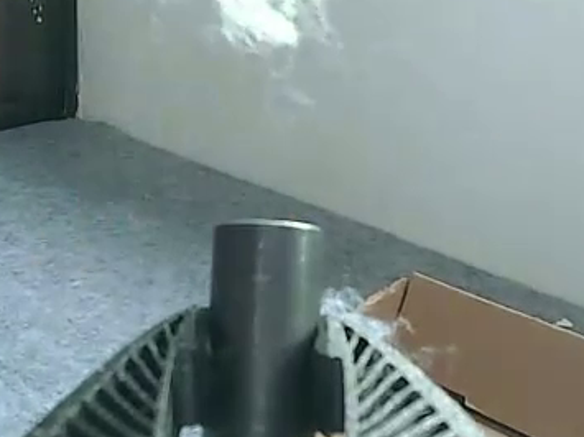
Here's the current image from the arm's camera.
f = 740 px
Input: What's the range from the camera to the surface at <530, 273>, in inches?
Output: Around 20.0 in.
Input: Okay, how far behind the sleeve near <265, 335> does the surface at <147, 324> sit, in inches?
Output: 12.4 in farther.
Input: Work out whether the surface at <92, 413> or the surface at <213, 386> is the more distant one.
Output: It's the surface at <213, 386>.
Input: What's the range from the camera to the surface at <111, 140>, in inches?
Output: I'd estimate 28.9 in.
